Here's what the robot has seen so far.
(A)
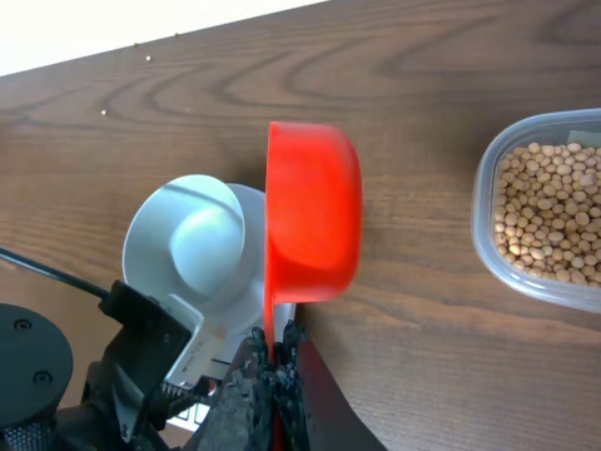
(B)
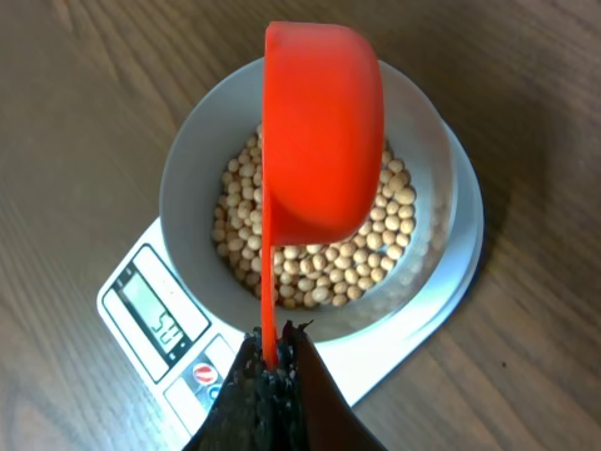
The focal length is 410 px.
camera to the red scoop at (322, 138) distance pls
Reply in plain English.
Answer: The camera is separated from the red scoop at (322, 138) by 3.7 inches.
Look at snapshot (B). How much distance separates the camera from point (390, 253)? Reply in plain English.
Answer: The distance from the camera to point (390, 253) is 7.3 inches.
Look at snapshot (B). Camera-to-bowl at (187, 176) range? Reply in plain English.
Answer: The bowl at (187, 176) is at a depth of 7.2 inches.
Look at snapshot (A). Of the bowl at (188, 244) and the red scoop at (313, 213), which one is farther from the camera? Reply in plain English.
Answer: Measured from the camera, the farther of the red scoop at (313, 213) and the bowl at (188, 244) is the bowl.
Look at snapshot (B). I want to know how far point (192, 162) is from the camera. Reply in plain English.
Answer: The distance from the camera to point (192, 162) is 7.3 inches.
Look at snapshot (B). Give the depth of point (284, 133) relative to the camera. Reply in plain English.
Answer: The camera's distance to point (284, 133) comes out to 3.7 inches.
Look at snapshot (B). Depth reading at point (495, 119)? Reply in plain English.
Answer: The estimated depth of point (495, 119) from the camera is 8.9 inches.
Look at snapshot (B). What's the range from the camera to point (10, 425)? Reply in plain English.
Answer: Point (10, 425) has a depth from the camera of 10.8 inches.
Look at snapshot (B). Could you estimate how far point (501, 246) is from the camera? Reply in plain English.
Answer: The estimated depth of point (501, 246) from the camera is 8.5 inches.
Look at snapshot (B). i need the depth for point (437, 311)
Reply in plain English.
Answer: The image puts point (437, 311) at a depth of 7.2 inches.
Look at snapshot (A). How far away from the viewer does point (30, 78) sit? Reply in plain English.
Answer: Looking through the camera, point (30, 78) is about 25.8 inches away.
